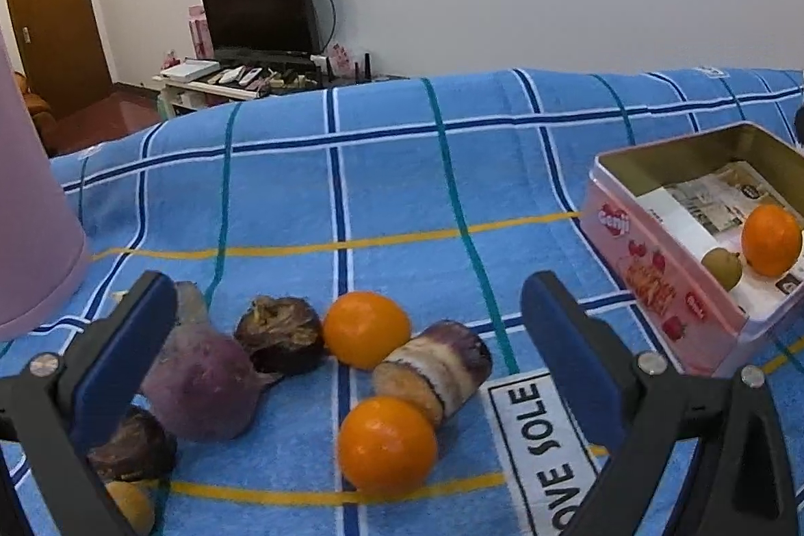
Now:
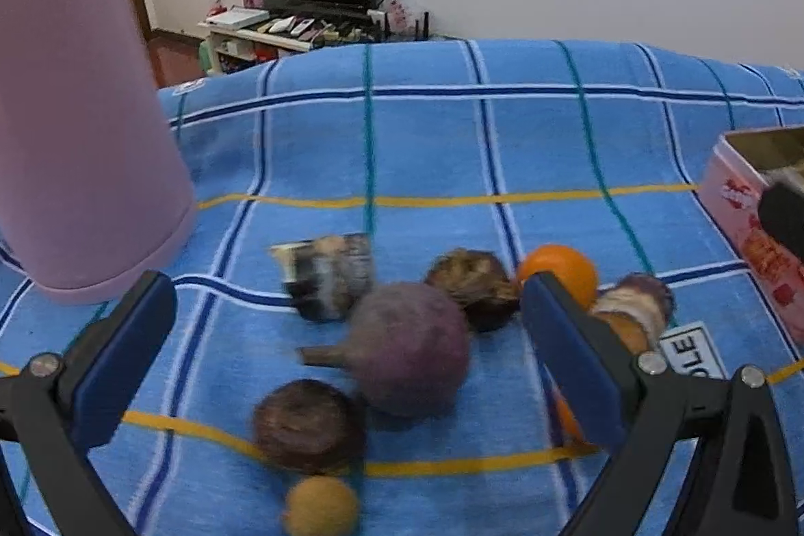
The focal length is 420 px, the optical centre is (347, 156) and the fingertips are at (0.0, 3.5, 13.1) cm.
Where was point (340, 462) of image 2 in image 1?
[137, 474]
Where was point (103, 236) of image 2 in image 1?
[4, 284]
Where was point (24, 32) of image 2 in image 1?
out of view
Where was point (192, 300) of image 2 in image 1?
[65, 337]
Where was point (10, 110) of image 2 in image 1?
out of view
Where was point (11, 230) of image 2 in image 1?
out of view
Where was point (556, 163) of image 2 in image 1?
[410, 204]
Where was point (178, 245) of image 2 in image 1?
[69, 291]
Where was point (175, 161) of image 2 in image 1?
[69, 220]
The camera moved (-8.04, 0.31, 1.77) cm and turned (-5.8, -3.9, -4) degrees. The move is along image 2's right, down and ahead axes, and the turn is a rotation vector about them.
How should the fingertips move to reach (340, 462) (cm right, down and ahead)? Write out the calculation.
In image 1: (137, 474)
Lens distortion: too large to triangulate
Depth by eye: about 11.7 cm
Right of the camera: about -0.2 cm
Down from the camera: about 10.6 cm
Offset = (right, down, depth) - fingertips = (-0.2, 10.6, 11.7) - (0.0, 3.5, 13.1) = (-0.2, 7.1, -1.4) cm
Between the fingers? no
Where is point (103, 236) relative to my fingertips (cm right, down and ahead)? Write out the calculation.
In image 1: (4, 284)
Lens distortion: too large to triangulate
Depth by eye: about 19.5 cm
Right of the camera: about -13.1 cm
Down from the camera: about 4.3 cm
Offset = (right, down, depth) - fingertips = (-13.1, 4.3, 19.5) - (0.0, 3.5, 13.1) = (-13.1, 0.8, 6.4) cm
Between the fingers? no
